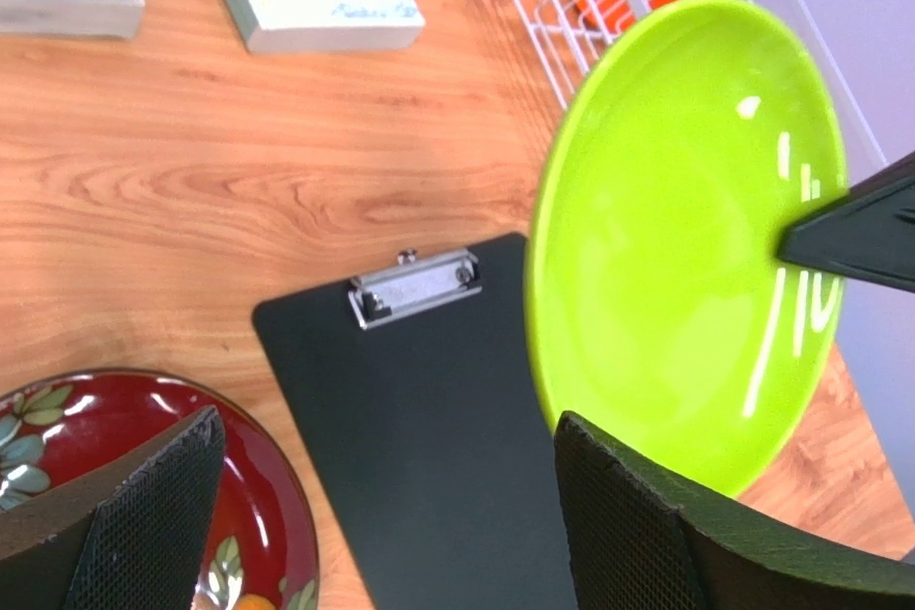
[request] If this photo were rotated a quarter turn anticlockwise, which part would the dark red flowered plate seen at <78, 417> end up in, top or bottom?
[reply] bottom
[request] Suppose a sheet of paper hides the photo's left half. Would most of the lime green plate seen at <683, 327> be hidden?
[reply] no
